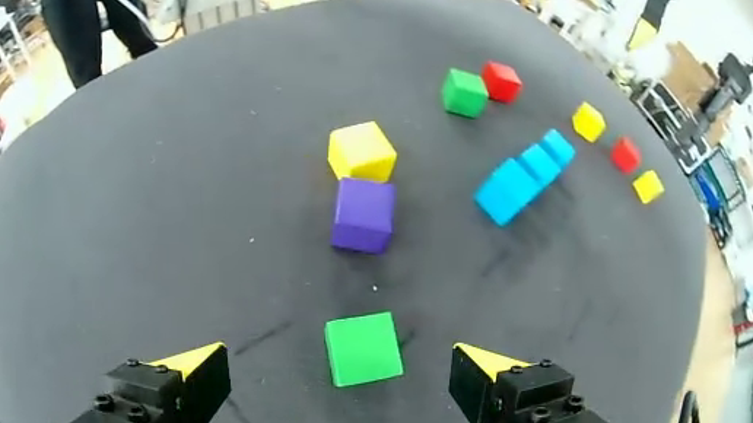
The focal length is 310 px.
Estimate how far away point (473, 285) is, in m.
0.182
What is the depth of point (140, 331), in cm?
14.3
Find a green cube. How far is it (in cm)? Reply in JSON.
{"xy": [362, 344], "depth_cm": 13.0}
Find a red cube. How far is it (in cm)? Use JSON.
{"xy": [502, 82], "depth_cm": 24.8}
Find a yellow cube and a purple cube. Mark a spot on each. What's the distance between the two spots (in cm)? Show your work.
Yellow cube: at (362, 152), depth: about 17.4 cm
Purple cube: at (362, 228), depth: about 15.5 cm
Gap across the image: about 4.5 cm
Depth gap = 17.4 - 15.5 = 1.9 cm
Straight-line distance = sqrt(gap across the image^2 + depth gap^2) = sqrt(4.5^2 + 1.9^2) = 4.9 cm
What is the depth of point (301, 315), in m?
0.162
